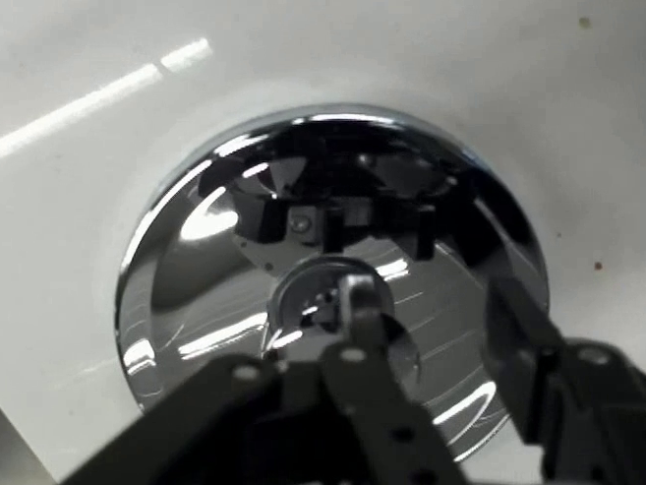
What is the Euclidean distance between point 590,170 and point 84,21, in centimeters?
Between point 590,170 and point 84,21, the distance is 15.0 cm.
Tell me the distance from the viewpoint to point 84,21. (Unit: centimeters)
In camera coordinates, point 84,21 has a depth of 19.2 cm.
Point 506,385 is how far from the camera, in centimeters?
Seen from the camera, point 506,385 lies at a depth of 15.5 cm.
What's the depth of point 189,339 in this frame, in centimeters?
Measured from the camera, point 189,339 is 21.8 cm away.
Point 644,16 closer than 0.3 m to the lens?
Yes.
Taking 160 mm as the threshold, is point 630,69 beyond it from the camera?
Yes.
